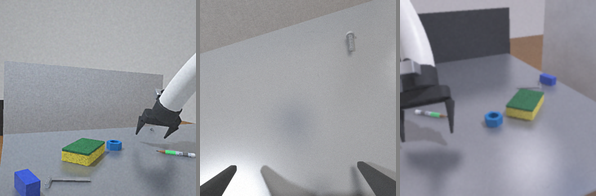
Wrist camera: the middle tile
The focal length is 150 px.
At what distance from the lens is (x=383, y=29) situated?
8.66 inches

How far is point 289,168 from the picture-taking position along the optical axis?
0.14 metres

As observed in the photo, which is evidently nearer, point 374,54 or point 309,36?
point 374,54

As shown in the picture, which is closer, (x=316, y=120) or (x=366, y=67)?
(x=316, y=120)

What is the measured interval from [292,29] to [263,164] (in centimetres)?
21.0

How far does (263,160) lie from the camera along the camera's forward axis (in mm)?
142

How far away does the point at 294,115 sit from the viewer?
6.40 inches

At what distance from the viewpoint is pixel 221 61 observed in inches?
8.87

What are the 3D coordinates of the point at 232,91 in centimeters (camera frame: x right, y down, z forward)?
(-8.5, -0.8, 19.1)

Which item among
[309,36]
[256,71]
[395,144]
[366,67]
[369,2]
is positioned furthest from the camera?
[369,2]

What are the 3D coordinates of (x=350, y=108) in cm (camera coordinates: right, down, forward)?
(5.7, 1.2, 15.9)

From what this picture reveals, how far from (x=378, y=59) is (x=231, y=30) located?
47.4 cm

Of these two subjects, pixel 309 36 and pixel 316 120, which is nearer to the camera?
pixel 316 120

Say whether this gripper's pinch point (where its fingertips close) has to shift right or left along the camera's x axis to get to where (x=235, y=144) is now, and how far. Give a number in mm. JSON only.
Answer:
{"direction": "left", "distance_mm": 65}

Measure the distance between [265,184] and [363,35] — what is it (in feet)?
0.75

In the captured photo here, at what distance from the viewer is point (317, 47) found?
21.6cm

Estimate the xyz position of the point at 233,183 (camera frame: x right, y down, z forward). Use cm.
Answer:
(-5.9, 7.8, 13.4)

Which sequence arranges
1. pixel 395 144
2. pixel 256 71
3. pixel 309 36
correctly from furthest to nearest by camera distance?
pixel 309 36 → pixel 256 71 → pixel 395 144

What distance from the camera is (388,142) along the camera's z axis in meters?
0.14

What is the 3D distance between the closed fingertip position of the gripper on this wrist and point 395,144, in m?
0.09

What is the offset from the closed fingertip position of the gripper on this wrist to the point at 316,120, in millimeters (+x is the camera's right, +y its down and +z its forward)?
(20, -30, 39)

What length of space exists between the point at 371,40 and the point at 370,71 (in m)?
0.06

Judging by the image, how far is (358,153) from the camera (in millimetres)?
135

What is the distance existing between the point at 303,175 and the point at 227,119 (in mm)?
105

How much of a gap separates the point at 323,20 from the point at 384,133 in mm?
202

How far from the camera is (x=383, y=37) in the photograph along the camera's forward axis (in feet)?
0.69
